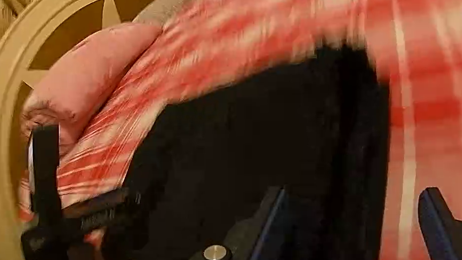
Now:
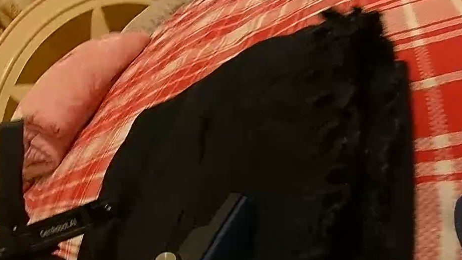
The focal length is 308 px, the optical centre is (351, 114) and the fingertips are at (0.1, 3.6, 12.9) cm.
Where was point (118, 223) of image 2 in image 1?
[148, 210]
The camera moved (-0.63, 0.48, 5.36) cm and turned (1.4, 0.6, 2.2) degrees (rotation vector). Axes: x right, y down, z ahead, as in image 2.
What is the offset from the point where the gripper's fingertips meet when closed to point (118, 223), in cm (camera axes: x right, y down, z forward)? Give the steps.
Match in image 1: (148, 210)
Lens distortion: too large to triangulate
Depth: about 16.8 cm
Right of the camera: about -17.2 cm
Down from the camera: about 8.1 cm
From the fingertips = (right, down, depth) - fingertips = (-17.2, 8.1, 16.8) - (0.1, 3.6, 12.9) = (-17.3, 4.5, 3.9) cm
Between the fingers? no
